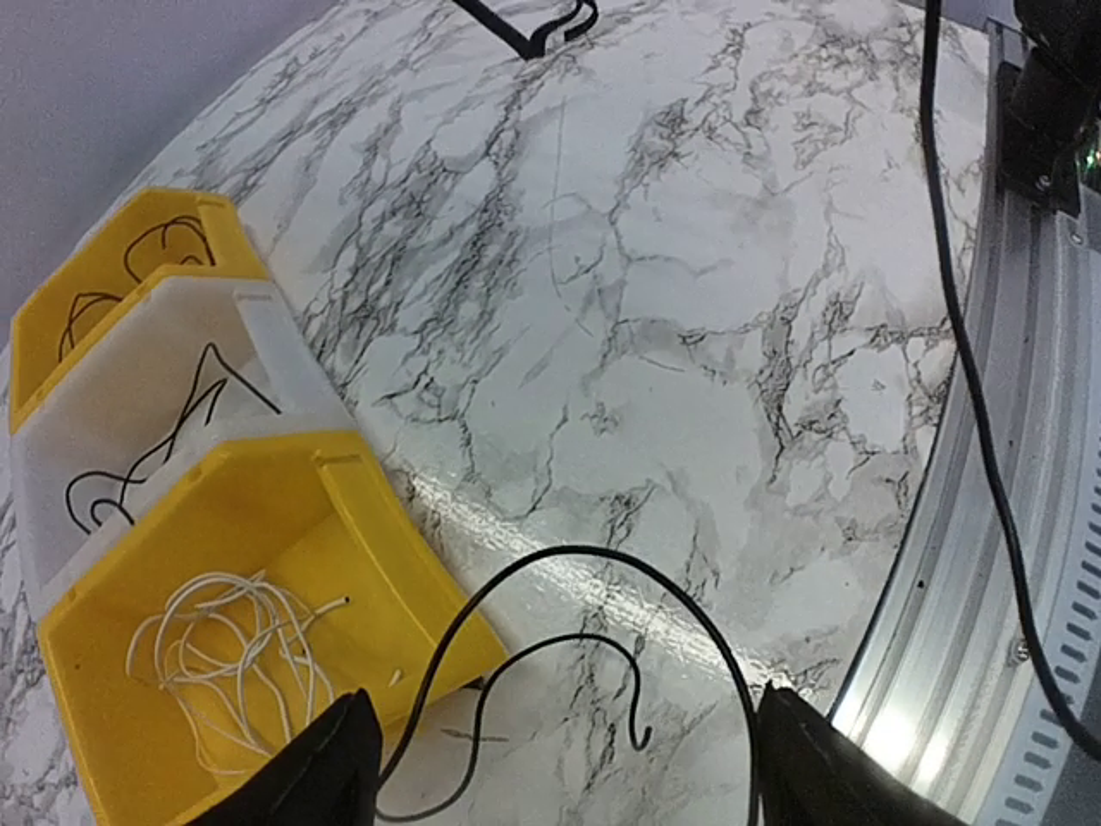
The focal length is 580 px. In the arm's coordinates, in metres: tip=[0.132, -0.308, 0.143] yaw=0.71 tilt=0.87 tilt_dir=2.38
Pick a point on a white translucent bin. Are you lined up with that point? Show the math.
White translucent bin: at (116, 405)
Spot straight below the gripper: (608, 698)
Gap right in the image ≈ -0.262 m
Gap up in the image ≈ 0.131 m
Image right, in the arm's axes = (cos(yaw), sin(yaw)) = (cos(0.71), sin(0.71)) = (0.758, 0.652)
Image up, in the arm's axes = (-sin(yaw), cos(yaw)) = (-0.652, 0.758)
Move = gap right × image right + gap up × image up = -0.262 × (0.758, 0.652) + 0.131 × (-0.652, 0.758) = (-0.284, -0.072) m
Target = tip + move = (0.132, -0.308) + (-0.284, -0.072) = (-0.152, -0.380) m
Length of the move = √((-0.284)² + (-0.072)²) = 0.293 m
Lined up (within 0.02 m)? 0.293 ≥ 0.02, so no
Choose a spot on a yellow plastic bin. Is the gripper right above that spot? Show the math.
Yellow plastic bin: at (300, 508)
Spot straight below the gripper: (608, 698)
Gap right in the image ≈ -0.131 m
Gap up in the image ≈ 0.077 m
Image right, in the arm's axes = (cos(yaw), sin(yaw)) = (cos(0.71), sin(0.71)) = (0.758, 0.652)
Image up, in the arm's axes = (-sin(yaw), cos(yaw)) = (-0.652, 0.758)
Move = gap right × image right + gap up × image up = -0.131 × (0.758, 0.652) + 0.077 × (-0.652, 0.758) = (-0.150, -0.027) m
Target = tip + move = (0.132, -0.308) + (-0.150, -0.027) = (-0.018, -0.335) m
Length of the move = √((-0.150)² + (-0.027)²) = 0.152 m
Lined up (within 0.02 m)? 0.152 ≥ 0.02, so no
